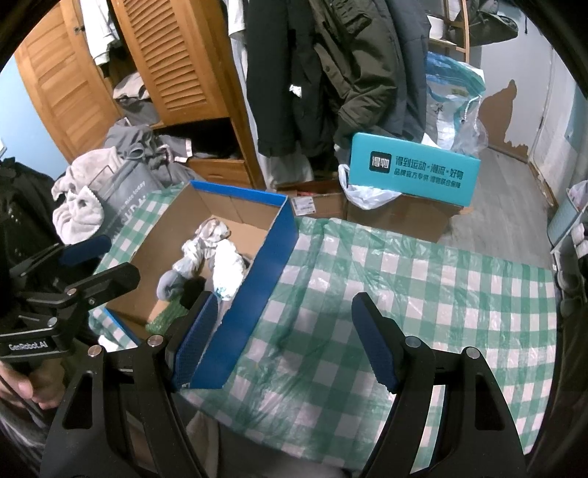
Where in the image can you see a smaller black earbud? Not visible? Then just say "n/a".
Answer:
n/a
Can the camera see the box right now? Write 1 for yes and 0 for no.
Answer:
1
